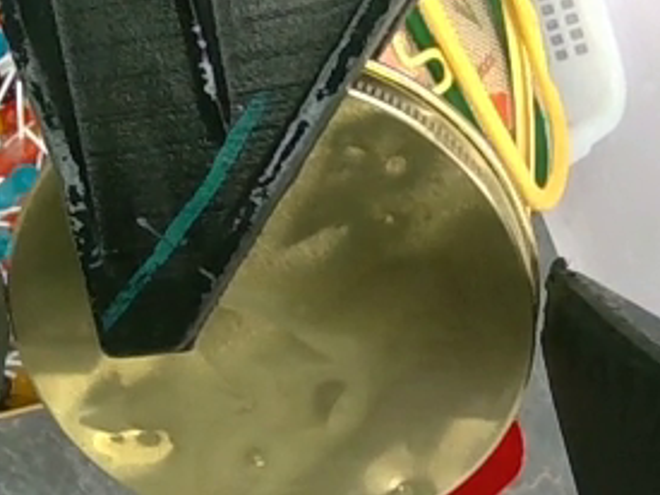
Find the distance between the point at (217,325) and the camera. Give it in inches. 5.6 inches
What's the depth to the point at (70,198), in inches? 5.0 inches
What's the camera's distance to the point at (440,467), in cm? 15.2 centimetres
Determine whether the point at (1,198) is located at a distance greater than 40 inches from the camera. no
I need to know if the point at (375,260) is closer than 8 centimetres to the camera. no
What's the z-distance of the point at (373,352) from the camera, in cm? 14.3 centimetres
